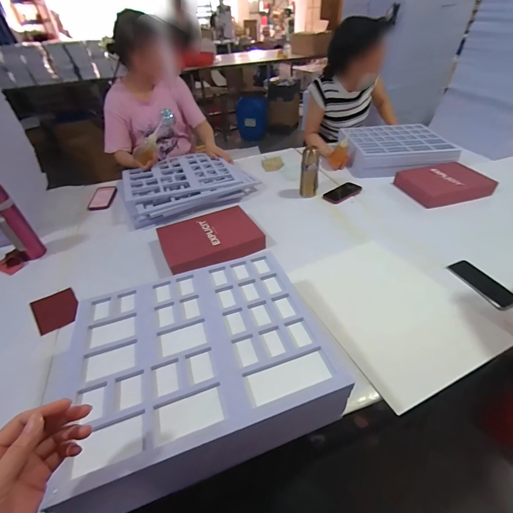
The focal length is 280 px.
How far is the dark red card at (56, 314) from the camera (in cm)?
77.3
